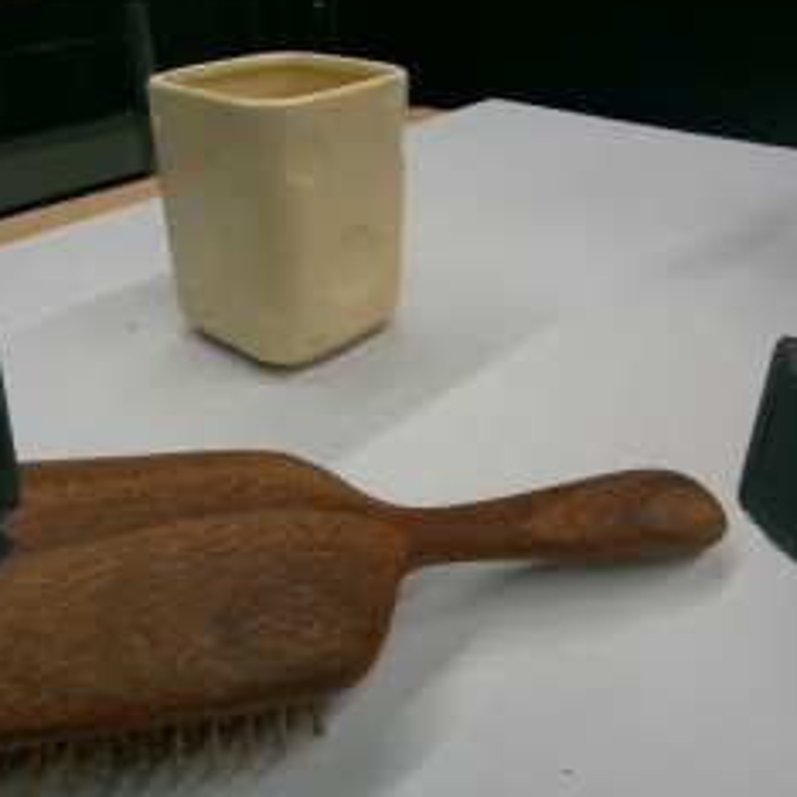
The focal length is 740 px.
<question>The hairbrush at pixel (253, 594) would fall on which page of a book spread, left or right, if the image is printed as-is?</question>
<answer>Left.</answer>
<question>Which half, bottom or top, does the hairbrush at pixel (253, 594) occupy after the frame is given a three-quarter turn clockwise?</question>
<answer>Bottom.</answer>
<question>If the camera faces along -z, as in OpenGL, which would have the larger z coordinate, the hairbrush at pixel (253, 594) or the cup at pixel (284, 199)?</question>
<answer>The hairbrush.</answer>
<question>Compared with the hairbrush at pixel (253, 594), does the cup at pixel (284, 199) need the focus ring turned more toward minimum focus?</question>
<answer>No.</answer>
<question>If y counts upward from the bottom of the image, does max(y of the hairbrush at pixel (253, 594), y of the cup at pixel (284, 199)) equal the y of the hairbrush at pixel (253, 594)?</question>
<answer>No.</answer>
